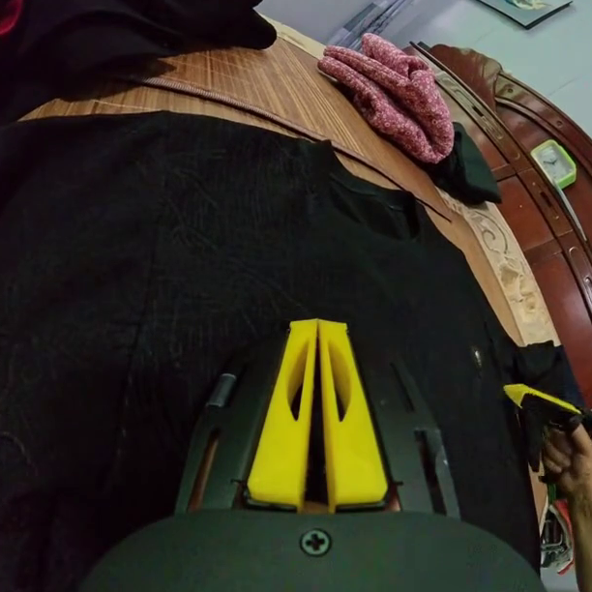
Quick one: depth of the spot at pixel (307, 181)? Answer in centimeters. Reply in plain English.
The distance between the lens and the spot at pixel (307, 181) is 26 cm.

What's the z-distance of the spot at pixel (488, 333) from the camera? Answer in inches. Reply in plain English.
Relative to the camera, the spot at pixel (488, 333) sits at a depth of 15 in.

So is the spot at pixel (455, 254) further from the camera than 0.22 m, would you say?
yes

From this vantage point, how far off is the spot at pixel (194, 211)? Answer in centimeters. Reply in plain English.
The distance from the camera to the spot at pixel (194, 211) is 17 cm.

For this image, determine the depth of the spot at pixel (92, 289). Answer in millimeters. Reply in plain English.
The distance from the camera to the spot at pixel (92, 289) is 110 mm.

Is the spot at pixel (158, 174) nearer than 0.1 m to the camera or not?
no

